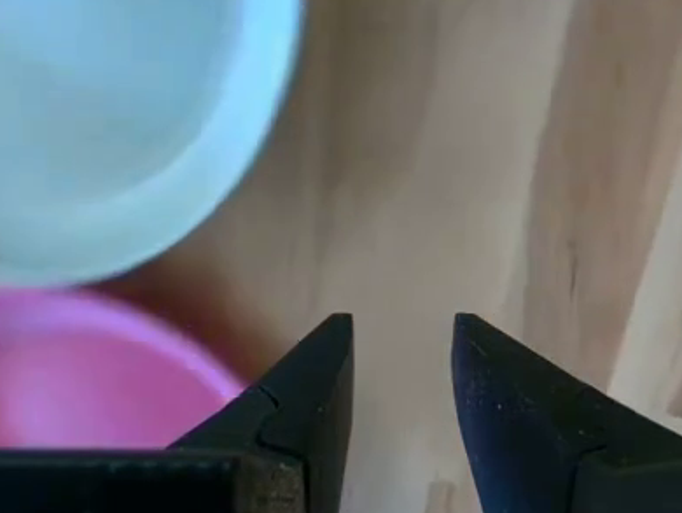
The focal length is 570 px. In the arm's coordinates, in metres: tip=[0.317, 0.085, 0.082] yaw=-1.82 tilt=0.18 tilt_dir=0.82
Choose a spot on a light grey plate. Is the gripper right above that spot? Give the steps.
Light grey plate: pixel (41, 79)
Going straight down, the gripper lands at: (429, 227)
Offset right in the image ≈ -0.134 m
Offset up in the image ≈ 0.051 m
Image right, in the arm's axes = (cos(yaw), sin(yaw)) = (cos(-1.82), sin(-1.82)) = (-0.247, -0.969)
Image up, in the arm's axes = (-sin(yaw), cos(yaw)) = (0.969, -0.247)
Move = offset right * image right + offset up * image up = -0.134 * (-0.247, -0.969) + 0.051 * (0.969, -0.247) = (0.083, 0.117) m
Goal = tip + move = (0.317, 0.085) + (0.083, 0.117) = (0.400, 0.202) m
Distance to move = sqrt(0.083^2 + 0.117^2) = 0.143 m
Lined up (within 0.02 m)? 0.143 >= 0.02, so no
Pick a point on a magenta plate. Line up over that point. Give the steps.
Magenta plate: pixel (23, 379)
Going straight down, the gripper lands at: (429, 227)
Offset right in the image ≈ -0.163 m
Offset up in the image ≈ -0.068 m
Image right, in the arm's axes = (cos(yaw), sin(yaw)) = (cos(-1.82), sin(-1.82)) = (-0.247, -0.969)
Image up, in the arm's axes = (-sin(yaw), cos(yaw)) = (0.969, -0.247)
Move = offset right * image right + offset up * image up = -0.163 * (-0.247, -0.969) + (-0.068) * (0.969, -0.247) = (-0.026, 0.175) m
Goal = tip + move = (0.317, 0.085) + (-0.026, 0.175) = (0.291, 0.260) m
Distance to move = sqrt((-0.026)^2 + 0.175^2) = 0.177 m
Lined up before the move (within 0.02 m)? 0.177 >= 0.02, so no
